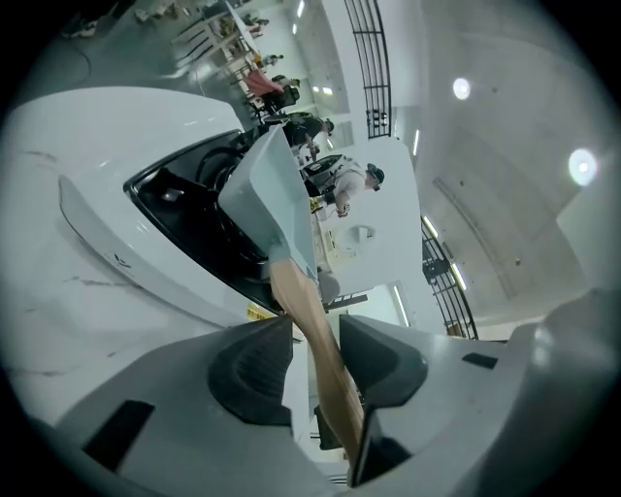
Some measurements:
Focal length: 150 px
which of the surface at [338, 236] and the handle near [309, 315] does the camera see from farther away
A: the surface at [338, 236]
B: the handle near [309, 315]
Answer:
A: the surface at [338, 236]
which of the surface at [314, 128] and the surface at [419, 156] does the camera see from farther away
A: the surface at [419, 156]
B: the surface at [314, 128]
Answer:
A: the surface at [419, 156]
which of the surface at [369, 210] and the surface at [442, 276] does the camera see from farther away
A: the surface at [369, 210]
B: the surface at [442, 276]
Answer:
B: the surface at [442, 276]
which of the surface at [417, 315] and the surface at [442, 200] does the camera see from farther away
A: the surface at [442, 200]
B: the surface at [417, 315]
Answer:
A: the surface at [442, 200]
